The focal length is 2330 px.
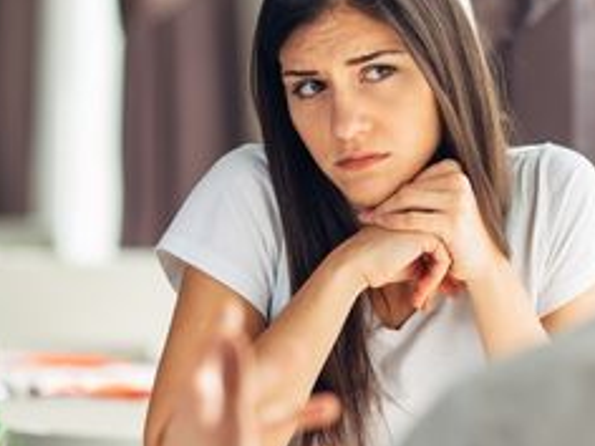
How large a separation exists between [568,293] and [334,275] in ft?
1.02

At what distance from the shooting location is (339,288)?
260 cm

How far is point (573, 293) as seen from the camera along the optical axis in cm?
274

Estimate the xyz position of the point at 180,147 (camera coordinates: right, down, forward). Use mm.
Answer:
(-341, -220, 6778)

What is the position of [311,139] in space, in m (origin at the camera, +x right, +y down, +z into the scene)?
(0.02, -0.10, 2.69)

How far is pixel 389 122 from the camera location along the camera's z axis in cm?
266

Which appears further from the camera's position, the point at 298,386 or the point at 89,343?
the point at 89,343

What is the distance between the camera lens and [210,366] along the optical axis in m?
1.40

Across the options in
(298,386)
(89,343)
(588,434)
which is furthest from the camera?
(89,343)

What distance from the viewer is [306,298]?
260 cm

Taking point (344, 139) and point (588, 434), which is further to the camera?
point (344, 139)

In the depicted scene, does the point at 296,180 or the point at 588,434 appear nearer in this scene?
the point at 588,434

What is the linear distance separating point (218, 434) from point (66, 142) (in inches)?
294

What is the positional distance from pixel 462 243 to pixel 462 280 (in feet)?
0.21

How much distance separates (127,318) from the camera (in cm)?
520

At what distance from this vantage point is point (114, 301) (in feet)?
17.1

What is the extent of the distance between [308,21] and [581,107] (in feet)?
4.19

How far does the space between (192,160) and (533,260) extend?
4.09 meters

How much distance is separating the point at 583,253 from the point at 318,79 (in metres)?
0.38

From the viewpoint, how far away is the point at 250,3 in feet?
22.1

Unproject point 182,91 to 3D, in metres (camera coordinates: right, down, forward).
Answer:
(-0.33, -0.38, 6.77)

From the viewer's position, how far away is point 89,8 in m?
8.68

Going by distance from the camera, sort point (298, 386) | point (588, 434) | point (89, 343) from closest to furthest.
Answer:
point (588, 434), point (298, 386), point (89, 343)
